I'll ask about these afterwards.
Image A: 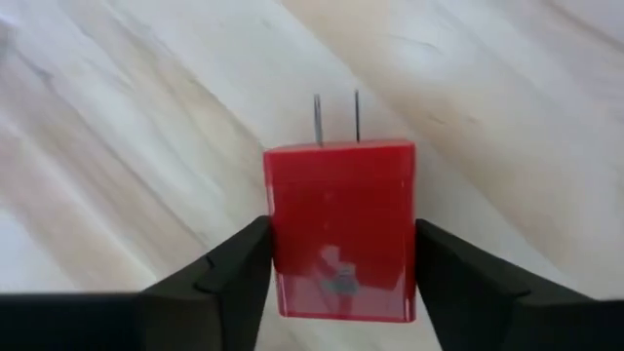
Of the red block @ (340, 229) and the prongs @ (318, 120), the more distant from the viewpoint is the prongs.
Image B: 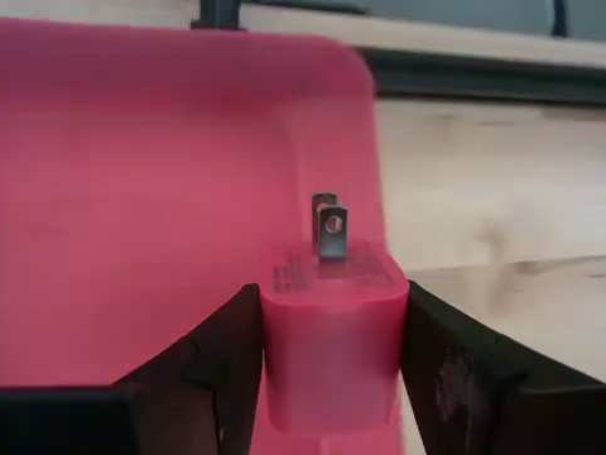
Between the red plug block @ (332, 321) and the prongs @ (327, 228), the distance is 1 inch.
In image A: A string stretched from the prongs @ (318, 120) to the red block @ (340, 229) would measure 2 inches.
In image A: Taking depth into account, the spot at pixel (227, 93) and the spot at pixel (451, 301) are 4 inches apart.
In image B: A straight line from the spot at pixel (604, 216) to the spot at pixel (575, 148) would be 2 inches long.
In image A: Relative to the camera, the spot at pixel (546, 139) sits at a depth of 4 inches.
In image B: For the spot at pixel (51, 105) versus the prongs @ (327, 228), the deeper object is the spot at pixel (51, 105).
